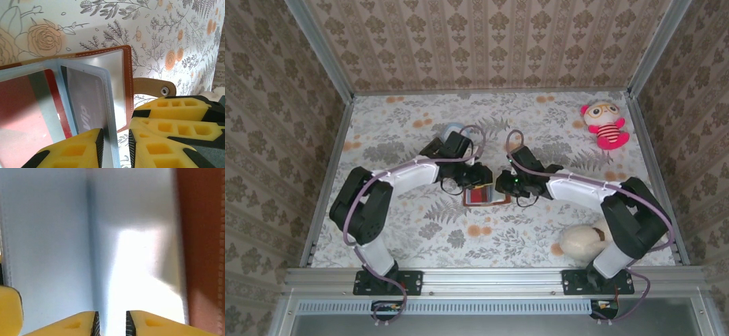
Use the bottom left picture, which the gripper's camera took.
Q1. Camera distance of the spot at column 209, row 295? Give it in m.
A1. Maybe 0.106 metres.

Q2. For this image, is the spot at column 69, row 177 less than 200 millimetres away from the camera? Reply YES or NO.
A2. YES.

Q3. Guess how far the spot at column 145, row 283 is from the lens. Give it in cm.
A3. Approximately 11.7 centimetres.

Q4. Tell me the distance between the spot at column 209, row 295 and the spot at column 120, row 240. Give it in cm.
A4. Around 4.4 centimetres.

